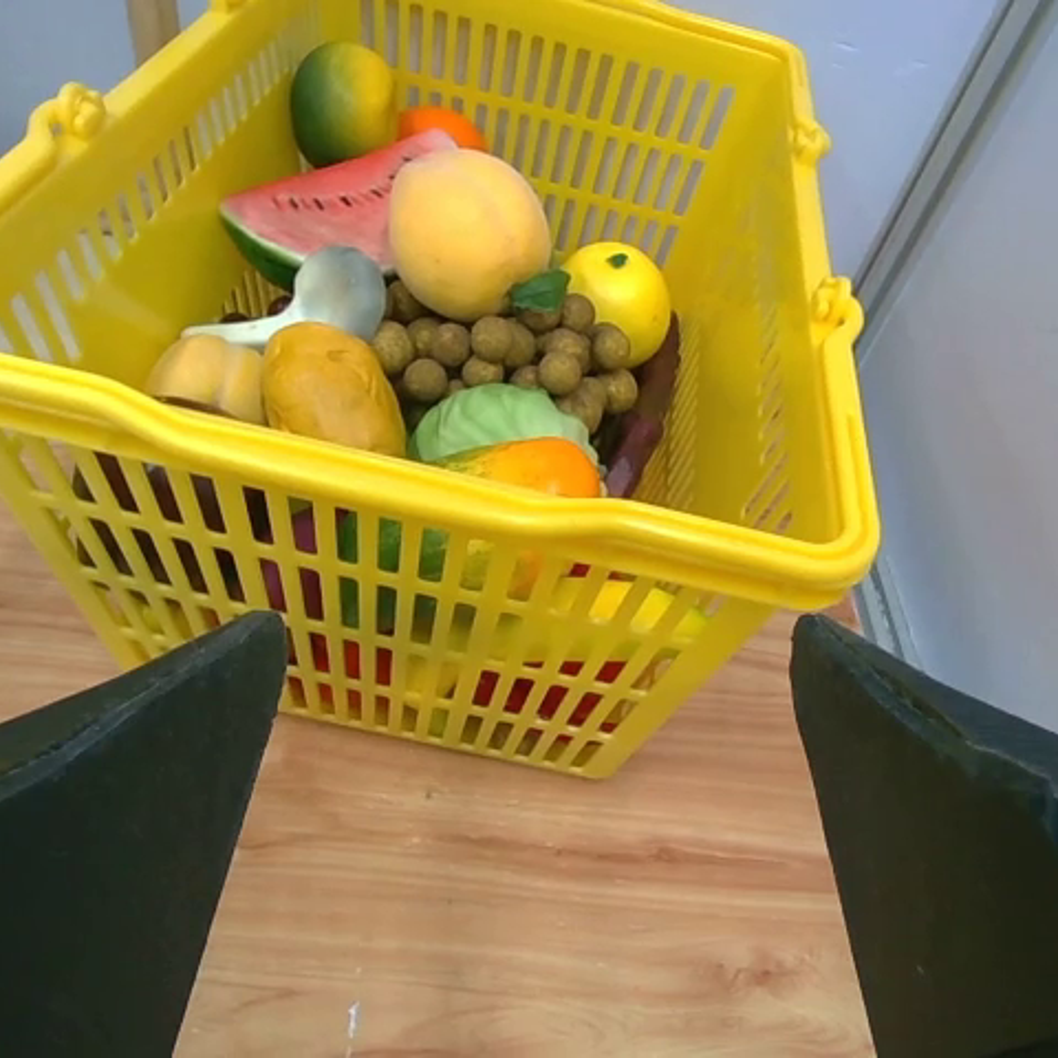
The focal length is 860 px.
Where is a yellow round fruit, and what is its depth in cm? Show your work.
Position in the image: (616, 298)
Endpoints: (590, 246), (660, 342)
Span in pixels = sqrt((660 - 590)^2 + (342 - 246)^2) = 119 px
Real span ≈ 7.4 cm
Depth = focal length * real span / span in pixels = 860 * 7.4 / 119 = 53.5 cm
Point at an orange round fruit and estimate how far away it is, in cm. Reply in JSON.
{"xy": [463, 232], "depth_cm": 40.1}
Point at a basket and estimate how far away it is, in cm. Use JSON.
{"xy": [534, 519], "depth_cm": 24.5}
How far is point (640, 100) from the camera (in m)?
0.569
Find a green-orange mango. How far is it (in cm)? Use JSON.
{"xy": [344, 100], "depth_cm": 49.4}
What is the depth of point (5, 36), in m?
0.573
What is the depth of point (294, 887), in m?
0.391
